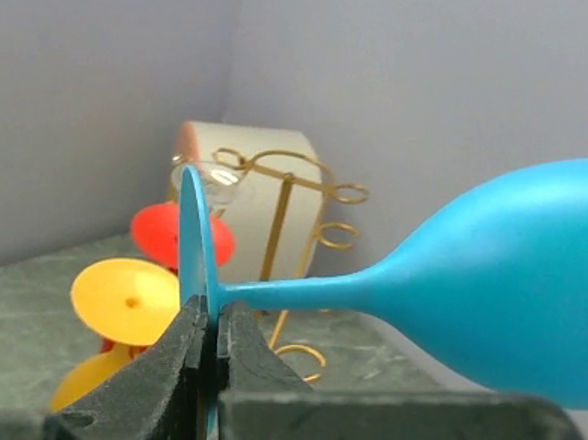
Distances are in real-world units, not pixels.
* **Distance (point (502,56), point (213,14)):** 46.0cm.
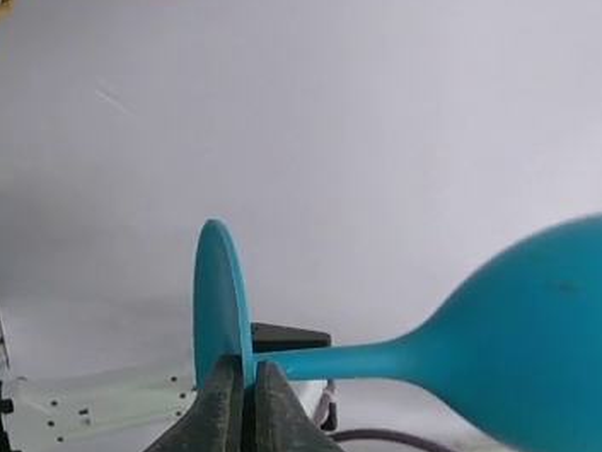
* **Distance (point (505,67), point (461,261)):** 23.7cm.
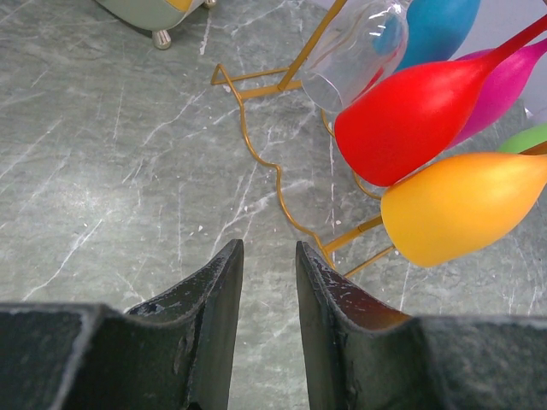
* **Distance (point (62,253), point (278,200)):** 26.3cm.
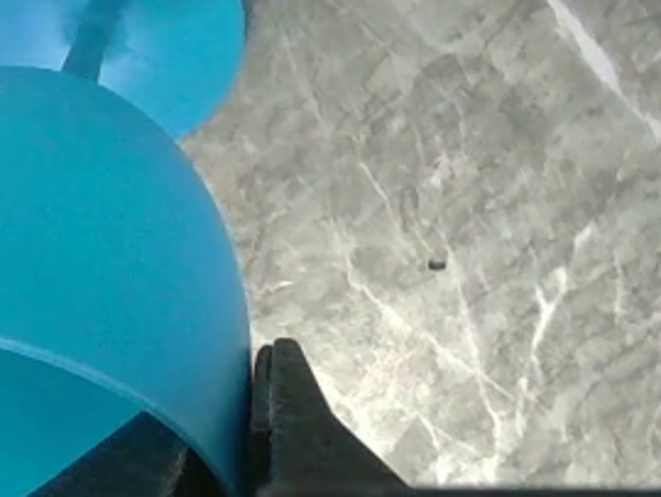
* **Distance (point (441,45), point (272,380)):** 15.7cm.
